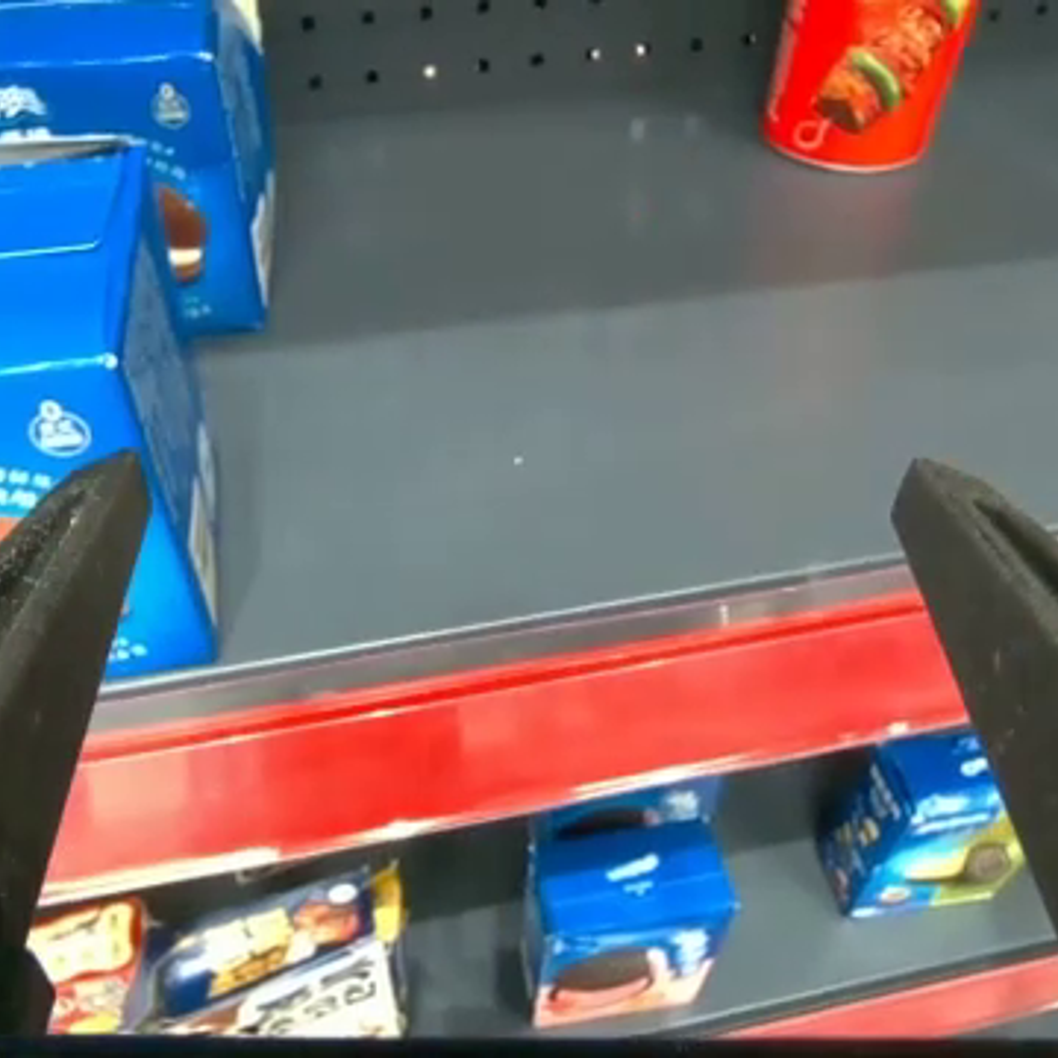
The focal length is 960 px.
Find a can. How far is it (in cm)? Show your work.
Location: (868, 57)
Edges: (771, 86), (947, 86)
Span in the image = 947 − 771 = 176 px
True span ≈ 6.2 cm
Depth = focal length × true span / span in the image = 960 × 6.2 / 176 = 33.8 cm
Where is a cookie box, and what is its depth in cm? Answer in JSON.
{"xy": [921, 850], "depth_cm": 50.1}
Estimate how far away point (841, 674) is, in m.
0.23
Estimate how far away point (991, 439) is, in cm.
26.5
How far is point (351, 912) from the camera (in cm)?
42.3
